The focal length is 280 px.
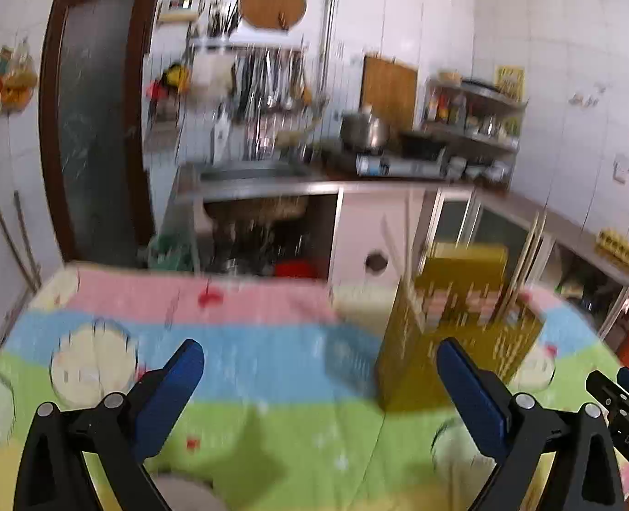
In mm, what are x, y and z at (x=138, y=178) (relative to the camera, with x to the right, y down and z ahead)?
(-906, -402, 1220)

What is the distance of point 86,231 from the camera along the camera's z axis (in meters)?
1.21

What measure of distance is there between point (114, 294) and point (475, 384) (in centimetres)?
47.6

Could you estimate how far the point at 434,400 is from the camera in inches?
9.86

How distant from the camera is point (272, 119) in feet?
4.38

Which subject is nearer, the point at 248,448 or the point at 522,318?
the point at 248,448

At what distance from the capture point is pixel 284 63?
3.946ft

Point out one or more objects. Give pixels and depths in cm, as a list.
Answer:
- striped cartoon cloth (246, 411): 25.1 cm

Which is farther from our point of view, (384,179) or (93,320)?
(384,179)

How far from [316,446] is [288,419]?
0.135ft

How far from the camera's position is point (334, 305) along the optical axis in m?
0.40

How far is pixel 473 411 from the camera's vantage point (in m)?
0.07

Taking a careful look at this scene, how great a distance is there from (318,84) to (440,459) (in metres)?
1.62

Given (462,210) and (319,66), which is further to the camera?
(462,210)

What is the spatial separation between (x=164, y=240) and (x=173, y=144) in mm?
495

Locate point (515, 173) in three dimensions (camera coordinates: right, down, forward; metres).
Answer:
(1.450, -0.606, 1.622)

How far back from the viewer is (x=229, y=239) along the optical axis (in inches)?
60.82

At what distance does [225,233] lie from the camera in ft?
5.03
